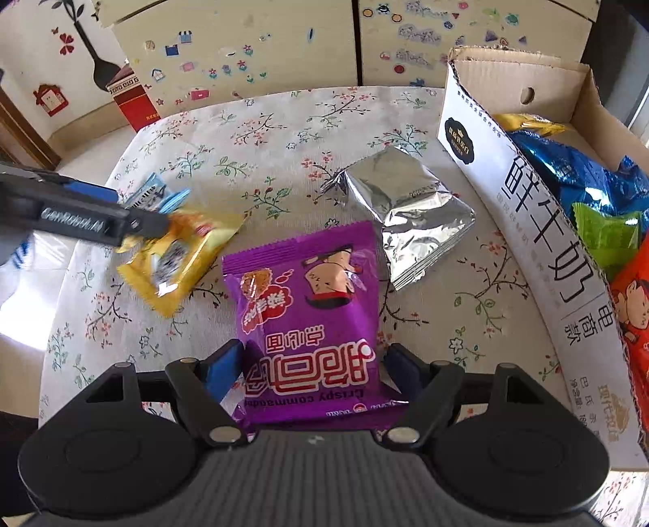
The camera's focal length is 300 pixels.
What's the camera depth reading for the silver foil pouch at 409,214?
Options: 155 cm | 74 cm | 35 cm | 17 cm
17 cm
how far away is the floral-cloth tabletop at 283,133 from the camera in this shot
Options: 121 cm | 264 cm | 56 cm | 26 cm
26 cm
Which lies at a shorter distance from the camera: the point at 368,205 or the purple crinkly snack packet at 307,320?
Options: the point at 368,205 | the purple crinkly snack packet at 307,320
the purple crinkly snack packet at 307,320
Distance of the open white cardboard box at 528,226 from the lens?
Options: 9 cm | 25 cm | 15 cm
15 cm
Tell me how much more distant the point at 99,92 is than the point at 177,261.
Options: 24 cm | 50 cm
50 cm
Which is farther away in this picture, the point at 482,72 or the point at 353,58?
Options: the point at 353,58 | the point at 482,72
the point at 353,58
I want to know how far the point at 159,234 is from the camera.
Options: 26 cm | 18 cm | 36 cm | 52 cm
18 cm
